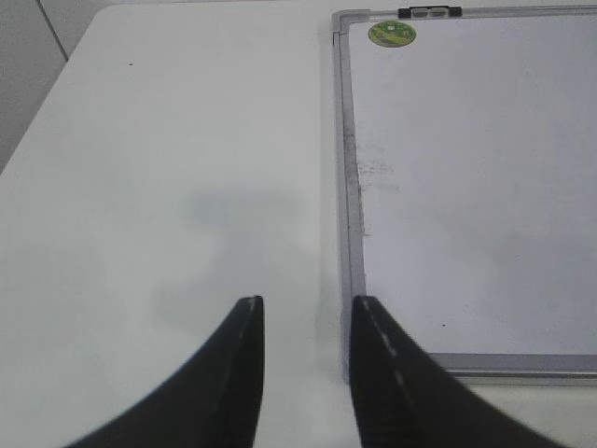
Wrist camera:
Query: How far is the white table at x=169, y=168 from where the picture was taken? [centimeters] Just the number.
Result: 43.7
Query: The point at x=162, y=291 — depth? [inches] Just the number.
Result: 13.9
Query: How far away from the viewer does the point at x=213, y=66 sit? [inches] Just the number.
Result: 21.2
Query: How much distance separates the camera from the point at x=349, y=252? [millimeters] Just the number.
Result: 364
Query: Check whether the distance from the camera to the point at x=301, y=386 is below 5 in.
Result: No
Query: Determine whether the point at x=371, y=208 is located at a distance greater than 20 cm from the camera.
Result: Yes
